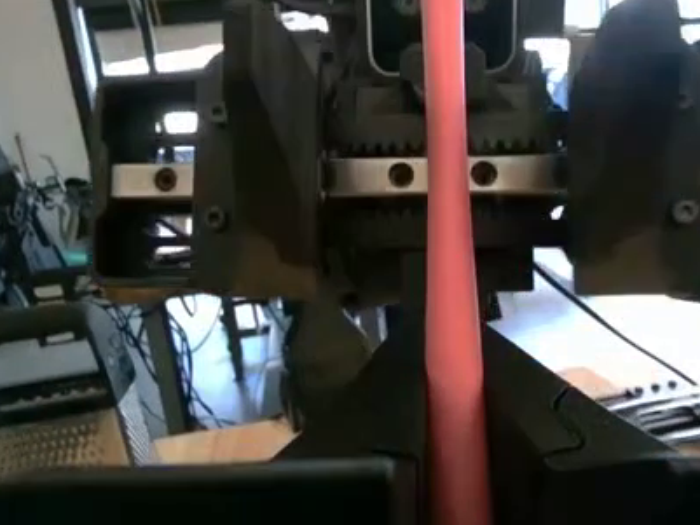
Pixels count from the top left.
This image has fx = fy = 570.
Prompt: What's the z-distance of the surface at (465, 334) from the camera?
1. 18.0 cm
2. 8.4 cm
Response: 2

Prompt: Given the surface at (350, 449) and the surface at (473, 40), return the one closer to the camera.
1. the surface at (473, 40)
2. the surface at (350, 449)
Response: 2

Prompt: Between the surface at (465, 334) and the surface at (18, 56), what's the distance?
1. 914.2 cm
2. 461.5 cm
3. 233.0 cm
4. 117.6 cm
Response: 2

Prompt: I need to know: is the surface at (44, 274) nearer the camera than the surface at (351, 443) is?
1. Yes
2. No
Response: 2

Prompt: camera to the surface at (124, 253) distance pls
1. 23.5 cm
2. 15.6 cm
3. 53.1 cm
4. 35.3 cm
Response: 2

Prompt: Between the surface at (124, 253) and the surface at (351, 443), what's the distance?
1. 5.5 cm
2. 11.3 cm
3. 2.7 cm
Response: 2

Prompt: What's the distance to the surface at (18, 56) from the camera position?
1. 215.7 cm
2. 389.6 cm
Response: 2

